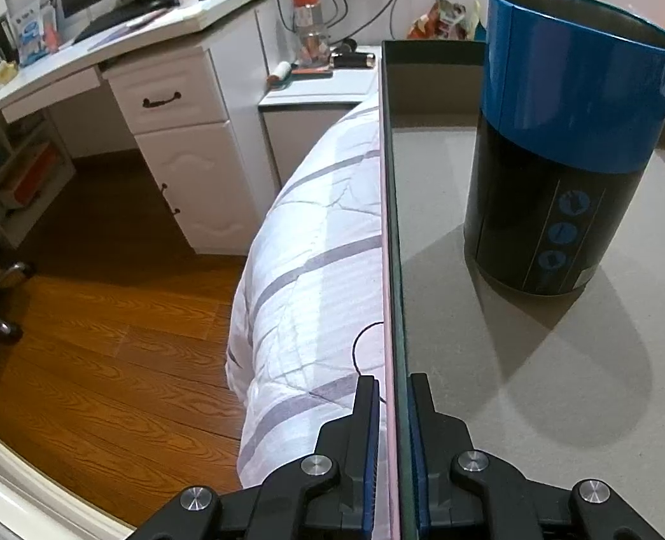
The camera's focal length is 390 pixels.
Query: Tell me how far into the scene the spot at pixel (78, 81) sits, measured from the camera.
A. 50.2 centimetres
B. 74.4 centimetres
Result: B. 74.4 centimetres
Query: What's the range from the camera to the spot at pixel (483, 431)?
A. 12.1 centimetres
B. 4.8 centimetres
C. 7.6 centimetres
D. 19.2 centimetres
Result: A. 12.1 centimetres
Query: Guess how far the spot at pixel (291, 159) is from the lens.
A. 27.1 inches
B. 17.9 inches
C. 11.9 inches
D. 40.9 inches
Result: D. 40.9 inches
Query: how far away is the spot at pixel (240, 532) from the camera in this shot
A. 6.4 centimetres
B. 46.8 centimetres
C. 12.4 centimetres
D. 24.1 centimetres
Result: A. 6.4 centimetres
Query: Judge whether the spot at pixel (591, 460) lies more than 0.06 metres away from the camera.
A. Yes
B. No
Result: A. Yes
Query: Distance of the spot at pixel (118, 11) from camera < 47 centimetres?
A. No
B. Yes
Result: A. No
